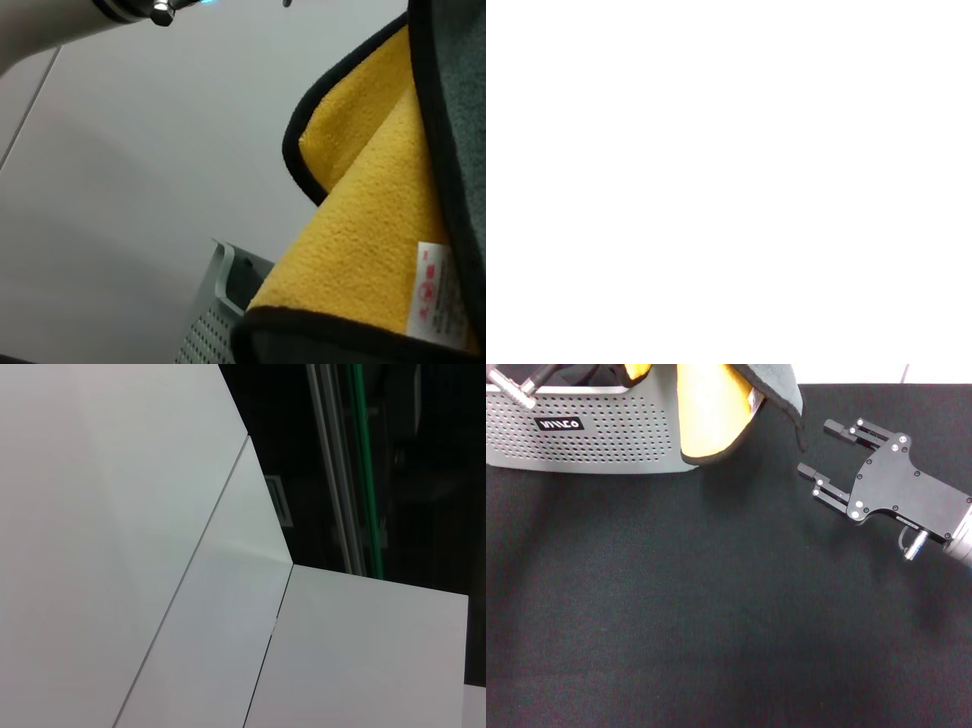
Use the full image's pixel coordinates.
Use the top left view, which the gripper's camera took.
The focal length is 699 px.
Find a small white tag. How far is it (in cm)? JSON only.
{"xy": [435, 291], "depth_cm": 19.8}
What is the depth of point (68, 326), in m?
0.692
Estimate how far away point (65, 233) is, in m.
0.677
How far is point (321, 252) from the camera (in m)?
0.205
